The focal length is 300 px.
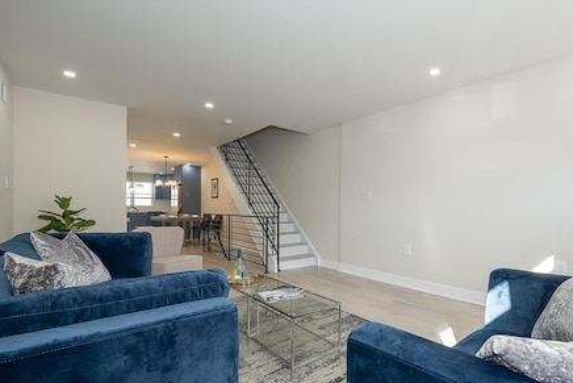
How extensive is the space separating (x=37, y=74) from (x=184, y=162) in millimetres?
6690

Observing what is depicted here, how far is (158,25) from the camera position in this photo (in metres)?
2.58

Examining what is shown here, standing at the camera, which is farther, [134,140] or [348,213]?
[134,140]

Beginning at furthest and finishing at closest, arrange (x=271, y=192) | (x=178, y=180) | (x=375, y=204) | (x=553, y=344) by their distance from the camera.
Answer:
(x=178, y=180) → (x=271, y=192) → (x=375, y=204) → (x=553, y=344)

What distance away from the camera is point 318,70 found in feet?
10.2

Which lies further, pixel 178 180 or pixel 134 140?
pixel 178 180

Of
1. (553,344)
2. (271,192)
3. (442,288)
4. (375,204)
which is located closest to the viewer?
(553,344)

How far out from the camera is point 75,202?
14.4ft

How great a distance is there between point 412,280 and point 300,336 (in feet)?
6.55

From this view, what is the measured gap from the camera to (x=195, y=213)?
34.0 feet

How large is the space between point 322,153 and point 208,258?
3.09m

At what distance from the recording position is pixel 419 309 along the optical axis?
2.85m

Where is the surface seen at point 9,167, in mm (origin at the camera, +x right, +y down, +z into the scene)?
(-2975, -221, 3852)

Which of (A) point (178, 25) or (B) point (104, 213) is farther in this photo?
(B) point (104, 213)

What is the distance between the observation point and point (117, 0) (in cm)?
234

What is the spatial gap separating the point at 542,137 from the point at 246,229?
195 inches

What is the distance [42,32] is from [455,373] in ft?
11.9

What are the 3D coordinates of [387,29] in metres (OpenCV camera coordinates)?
(0.81, -1.24, 2.33)

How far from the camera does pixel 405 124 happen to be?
12.8 ft

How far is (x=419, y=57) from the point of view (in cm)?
268

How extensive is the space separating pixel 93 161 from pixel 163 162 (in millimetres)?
6724

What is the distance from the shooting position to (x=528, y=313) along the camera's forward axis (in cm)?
130

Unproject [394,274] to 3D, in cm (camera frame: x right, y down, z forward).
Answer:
(154, 116, 388)
